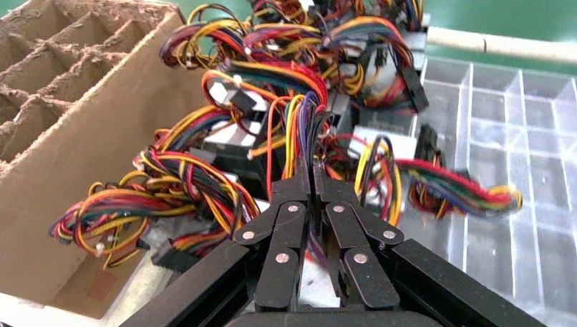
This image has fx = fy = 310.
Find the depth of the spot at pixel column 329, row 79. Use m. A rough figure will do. 0.35 m
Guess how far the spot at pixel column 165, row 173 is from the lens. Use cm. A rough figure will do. 23 cm
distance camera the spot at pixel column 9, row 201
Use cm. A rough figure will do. 29 cm
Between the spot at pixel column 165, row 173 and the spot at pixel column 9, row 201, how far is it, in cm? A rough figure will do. 18 cm
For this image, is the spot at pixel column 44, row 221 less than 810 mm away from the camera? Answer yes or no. Yes
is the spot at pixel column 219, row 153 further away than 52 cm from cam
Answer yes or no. No
